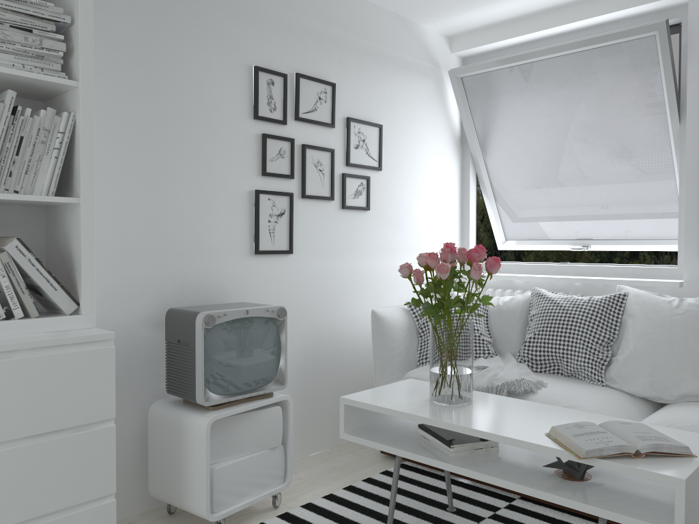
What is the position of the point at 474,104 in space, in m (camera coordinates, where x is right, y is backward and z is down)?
(0.81, -3.95, -1.03)

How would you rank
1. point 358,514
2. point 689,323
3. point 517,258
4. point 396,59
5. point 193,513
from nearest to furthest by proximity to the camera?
point 193,513 < point 358,514 < point 689,323 < point 396,59 < point 517,258

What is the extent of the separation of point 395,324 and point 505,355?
2.01 feet

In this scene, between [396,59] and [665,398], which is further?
[396,59]

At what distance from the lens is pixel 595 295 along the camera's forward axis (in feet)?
11.2

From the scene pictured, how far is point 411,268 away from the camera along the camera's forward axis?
7.47 feet

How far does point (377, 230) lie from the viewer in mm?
3526

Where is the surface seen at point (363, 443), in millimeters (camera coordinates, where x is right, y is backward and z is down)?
(52, -2261, 679)

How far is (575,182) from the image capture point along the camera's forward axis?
3811mm

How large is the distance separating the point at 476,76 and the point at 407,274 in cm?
207

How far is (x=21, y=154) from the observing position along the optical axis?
1.88 metres

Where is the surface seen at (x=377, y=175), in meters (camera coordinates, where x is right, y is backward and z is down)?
(0.16, -3.52, -0.51)

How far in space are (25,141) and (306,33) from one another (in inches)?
64.6

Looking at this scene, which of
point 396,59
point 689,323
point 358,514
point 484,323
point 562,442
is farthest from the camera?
point 396,59

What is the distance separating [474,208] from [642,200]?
1.05m

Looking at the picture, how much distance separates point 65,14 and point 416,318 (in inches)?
85.2

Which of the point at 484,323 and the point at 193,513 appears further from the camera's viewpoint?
the point at 484,323

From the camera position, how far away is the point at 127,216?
94.8 inches

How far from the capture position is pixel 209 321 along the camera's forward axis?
2218 millimetres

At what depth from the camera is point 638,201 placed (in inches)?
143

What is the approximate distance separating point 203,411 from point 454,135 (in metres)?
2.64

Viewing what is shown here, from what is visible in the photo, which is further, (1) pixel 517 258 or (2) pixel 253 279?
(1) pixel 517 258

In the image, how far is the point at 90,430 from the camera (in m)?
1.87
